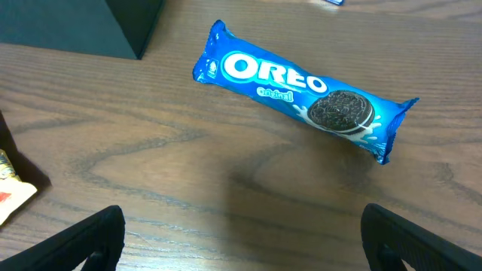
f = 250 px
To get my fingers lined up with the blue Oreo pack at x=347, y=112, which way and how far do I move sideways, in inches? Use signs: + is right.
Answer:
3.2
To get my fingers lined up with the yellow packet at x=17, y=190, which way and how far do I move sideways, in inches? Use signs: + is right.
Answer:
-6.7
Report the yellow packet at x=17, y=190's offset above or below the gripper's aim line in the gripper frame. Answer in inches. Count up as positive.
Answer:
-1.8
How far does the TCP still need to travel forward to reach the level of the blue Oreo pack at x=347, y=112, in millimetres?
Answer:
104
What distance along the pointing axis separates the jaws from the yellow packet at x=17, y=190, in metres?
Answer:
0.078
